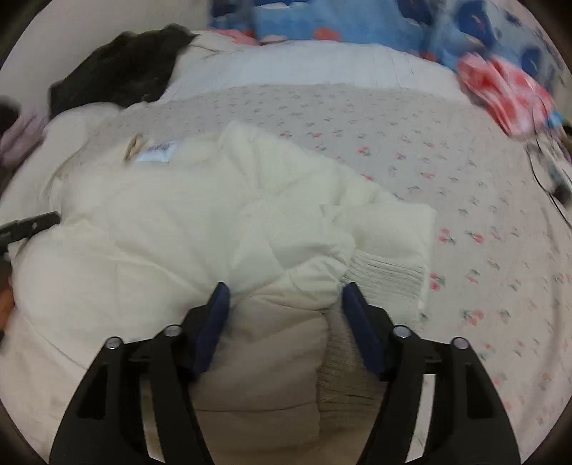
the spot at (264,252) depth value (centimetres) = 13.1
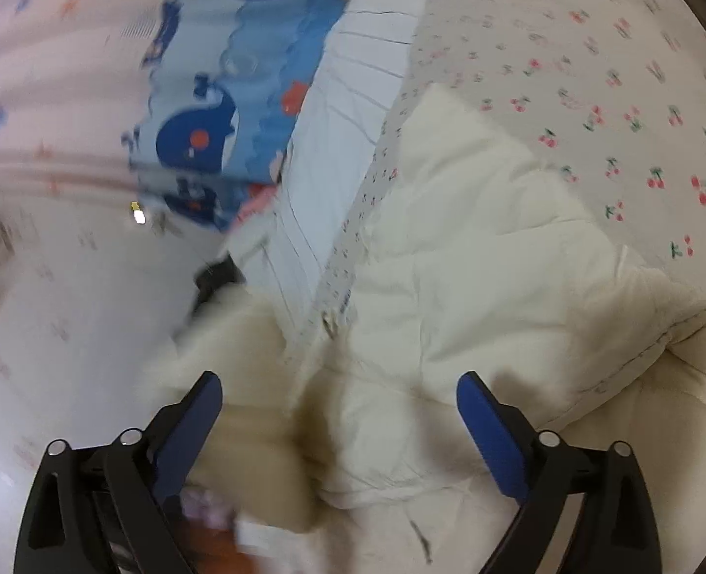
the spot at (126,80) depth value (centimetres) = 45.0
